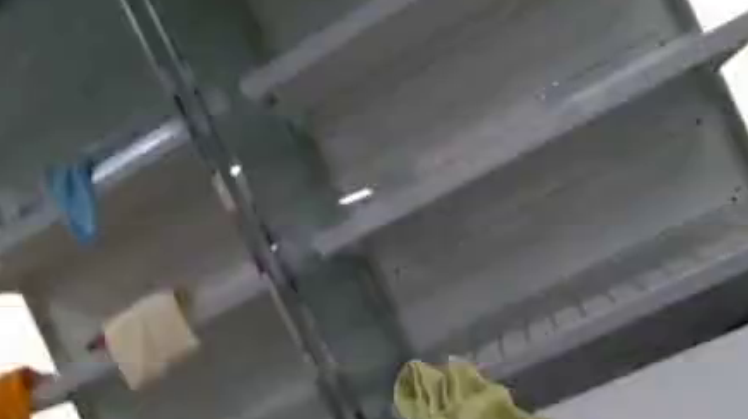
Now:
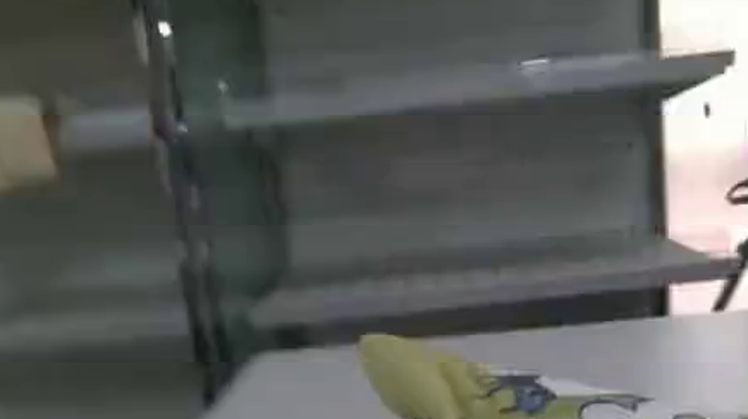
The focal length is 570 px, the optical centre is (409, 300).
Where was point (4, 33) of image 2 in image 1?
[127, 239]
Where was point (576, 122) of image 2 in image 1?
[637, 121]
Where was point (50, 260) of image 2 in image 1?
[212, 411]
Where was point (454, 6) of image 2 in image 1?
[480, 65]
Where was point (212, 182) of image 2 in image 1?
[325, 306]
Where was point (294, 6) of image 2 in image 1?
[342, 123]
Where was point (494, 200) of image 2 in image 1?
[582, 223]
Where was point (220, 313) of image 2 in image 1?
out of view
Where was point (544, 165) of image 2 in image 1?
[619, 173]
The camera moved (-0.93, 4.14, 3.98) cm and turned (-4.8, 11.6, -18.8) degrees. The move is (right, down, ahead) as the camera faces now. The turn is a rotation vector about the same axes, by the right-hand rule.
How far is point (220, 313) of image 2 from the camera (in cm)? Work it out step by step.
Same point in image 1: out of view, so can't triangulate
Estimated depth: about 95.3 cm
